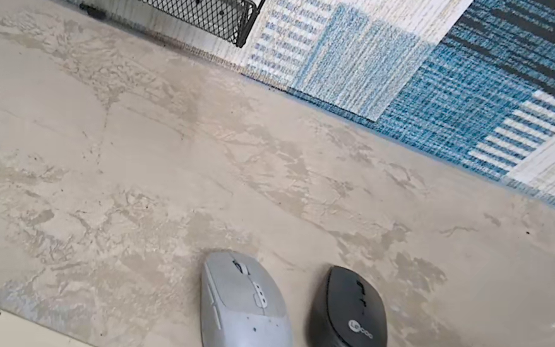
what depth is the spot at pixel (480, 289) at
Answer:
49.9 cm.
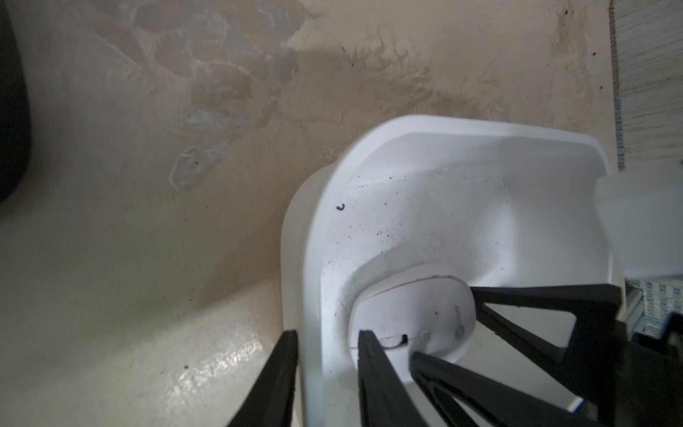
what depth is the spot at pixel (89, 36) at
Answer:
9.3 cm.
